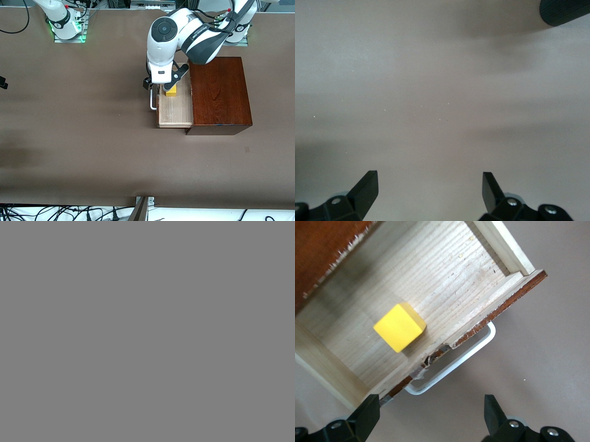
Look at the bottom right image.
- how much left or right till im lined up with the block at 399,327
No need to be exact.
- It's 2 in to the left.
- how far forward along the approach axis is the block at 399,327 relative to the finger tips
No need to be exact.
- Something like 3 in.
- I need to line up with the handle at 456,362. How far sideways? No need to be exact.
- 1 in to the right to line up with the handle at 456,362.
